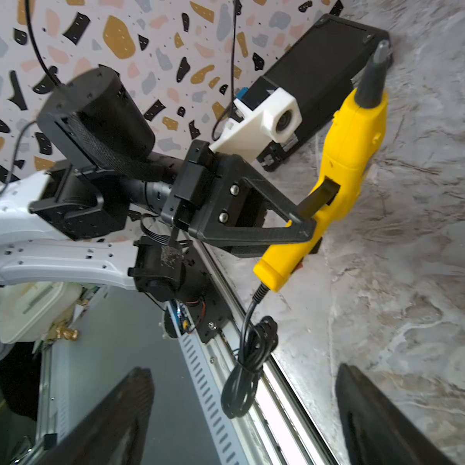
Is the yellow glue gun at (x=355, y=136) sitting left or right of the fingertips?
right

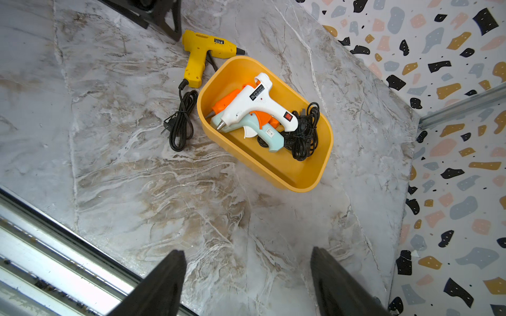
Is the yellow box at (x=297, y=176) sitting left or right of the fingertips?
right

